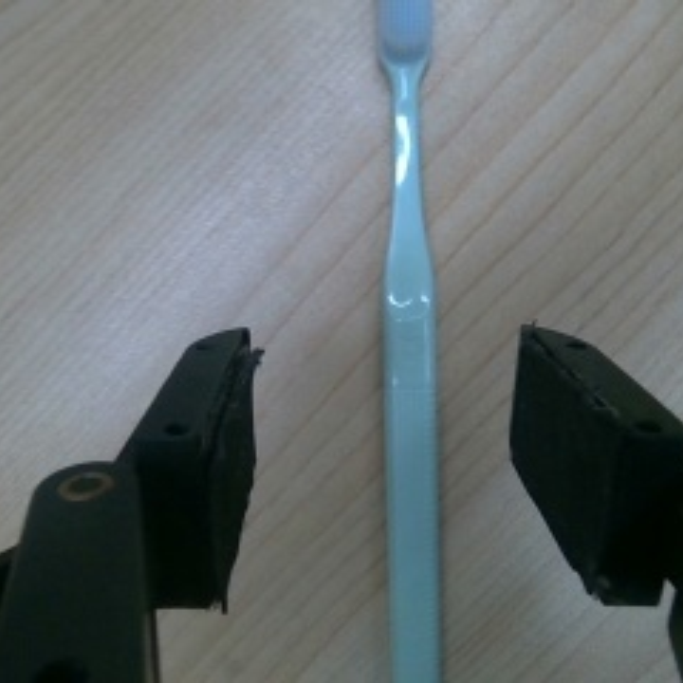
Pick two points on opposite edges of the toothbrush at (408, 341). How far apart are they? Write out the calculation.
True size ≈ 1.2 cm
Edges: (386, 341), (435, 341)
Apparent size = 435 − 386 = 49 px
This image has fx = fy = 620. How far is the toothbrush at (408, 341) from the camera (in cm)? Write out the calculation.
Distance = focal length × true size / apparent size = 620 × 1.2 / 49 = 15.2 cm
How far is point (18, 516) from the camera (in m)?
0.16
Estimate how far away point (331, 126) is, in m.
0.15
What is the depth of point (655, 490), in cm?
7.2
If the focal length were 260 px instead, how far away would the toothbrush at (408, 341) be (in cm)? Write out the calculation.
Distance = focal length × true size / apparent size = 260 × 1.2 / 49 = 6.4 cm
